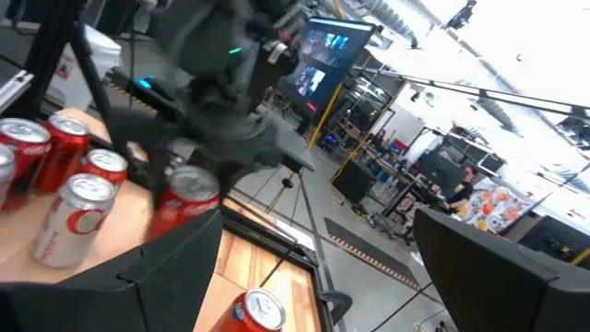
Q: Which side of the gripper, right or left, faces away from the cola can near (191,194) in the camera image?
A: Right.
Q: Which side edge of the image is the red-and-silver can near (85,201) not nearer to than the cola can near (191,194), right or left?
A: Right.
